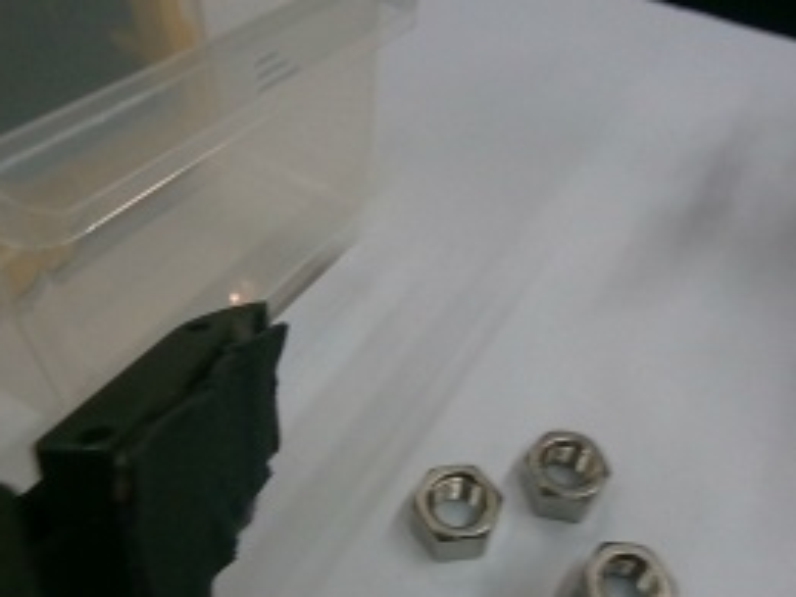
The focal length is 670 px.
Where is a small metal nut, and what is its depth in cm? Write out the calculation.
Pixel: (564, 466)
Opposite edges: (566, 433), (566, 518)
Apparent span = 518 - 433 = 85 px
Actual span ~ 2.3 cm
Distance = focal length * actual span / apparent span = 670 * 2.3 / 85 = 18.1 cm
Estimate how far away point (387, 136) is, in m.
0.294
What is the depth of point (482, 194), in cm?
27.3
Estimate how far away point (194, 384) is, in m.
0.077
